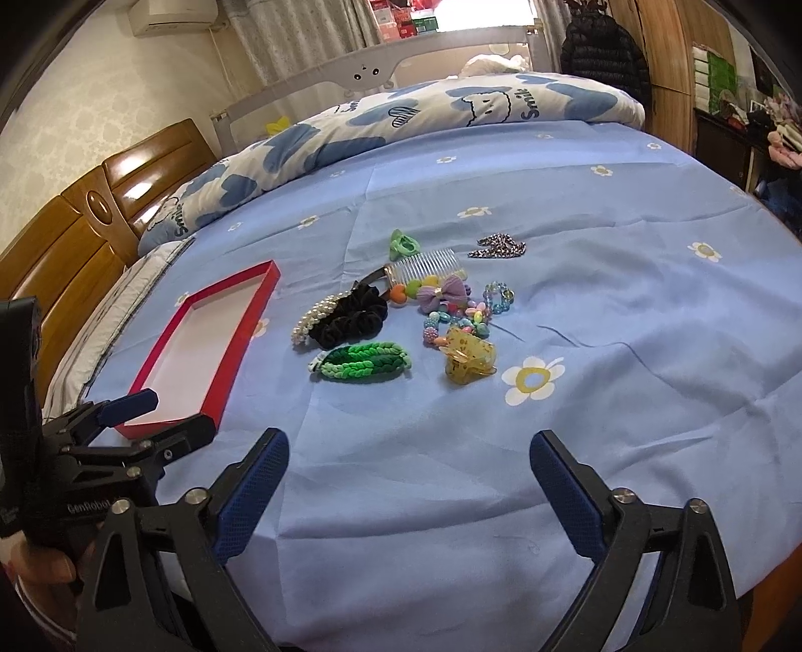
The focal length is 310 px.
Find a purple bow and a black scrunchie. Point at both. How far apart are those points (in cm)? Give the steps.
Purple bow: at (452, 291), depth ≈ 27.1 cm
Black scrunchie: at (360, 313), depth ≈ 28.4 cm
Offset across the image ≈ 8.6 cm
Depth offset = 28.4 - 27.1 = 1.3 cm
Total distance = sqrt(offset across the image^2 + depth offset^2) = sqrt(8.6^2 + 1.3^2) = 8.7 cm
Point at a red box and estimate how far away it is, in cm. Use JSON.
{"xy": [207, 338], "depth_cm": 38.3}
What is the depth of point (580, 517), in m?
0.069
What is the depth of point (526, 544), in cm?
13.4
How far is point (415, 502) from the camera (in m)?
0.166
